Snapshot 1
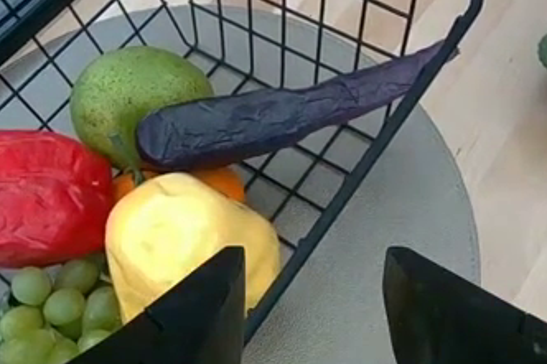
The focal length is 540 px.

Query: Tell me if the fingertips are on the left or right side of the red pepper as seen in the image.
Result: Right.
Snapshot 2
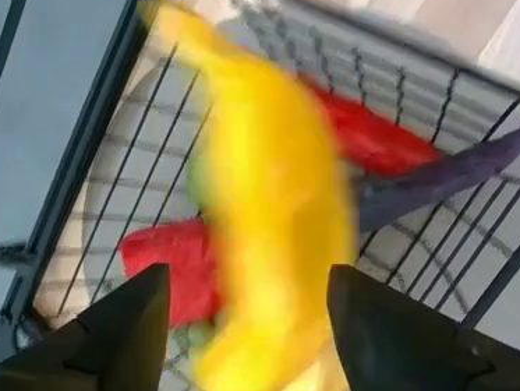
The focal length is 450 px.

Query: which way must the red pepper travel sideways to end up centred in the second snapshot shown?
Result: Right.
